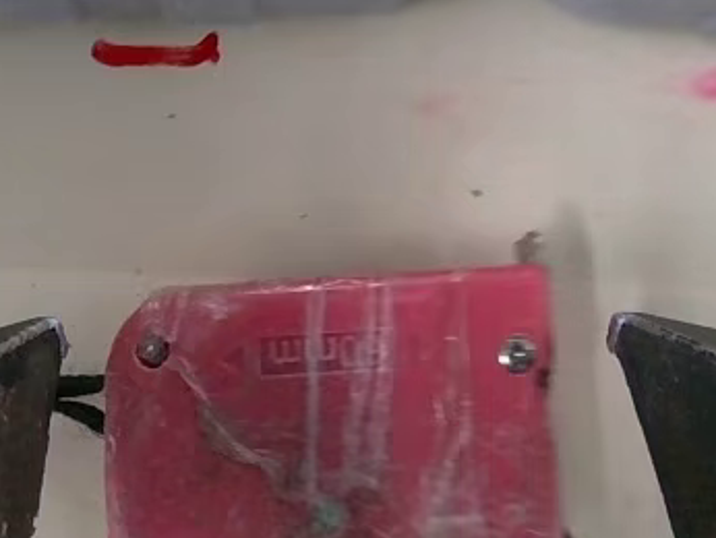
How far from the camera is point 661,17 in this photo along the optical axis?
121mm

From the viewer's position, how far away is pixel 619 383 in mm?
119

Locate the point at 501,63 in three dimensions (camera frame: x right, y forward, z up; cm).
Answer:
(2.1, 12.4, 3.0)

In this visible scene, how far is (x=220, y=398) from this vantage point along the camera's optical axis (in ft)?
0.31

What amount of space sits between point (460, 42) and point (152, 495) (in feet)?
0.26

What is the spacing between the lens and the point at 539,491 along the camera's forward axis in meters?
0.10

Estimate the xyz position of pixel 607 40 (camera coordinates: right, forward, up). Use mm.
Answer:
(36, 124, 33)

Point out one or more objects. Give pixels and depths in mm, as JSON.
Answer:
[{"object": "red tape measure", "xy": [321, 501], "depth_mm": 92}]

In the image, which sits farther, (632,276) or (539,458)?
(632,276)

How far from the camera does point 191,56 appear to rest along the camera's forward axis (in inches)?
4.77

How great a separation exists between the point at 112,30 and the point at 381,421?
2.81 inches

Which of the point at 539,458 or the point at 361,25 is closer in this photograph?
the point at 539,458

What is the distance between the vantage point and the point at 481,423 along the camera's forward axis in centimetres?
9.9

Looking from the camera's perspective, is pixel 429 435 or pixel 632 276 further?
pixel 632 276

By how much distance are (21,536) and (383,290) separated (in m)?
0.05

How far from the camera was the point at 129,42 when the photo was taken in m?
0.12

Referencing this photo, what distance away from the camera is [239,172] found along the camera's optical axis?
12.0 cm

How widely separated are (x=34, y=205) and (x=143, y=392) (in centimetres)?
4.0
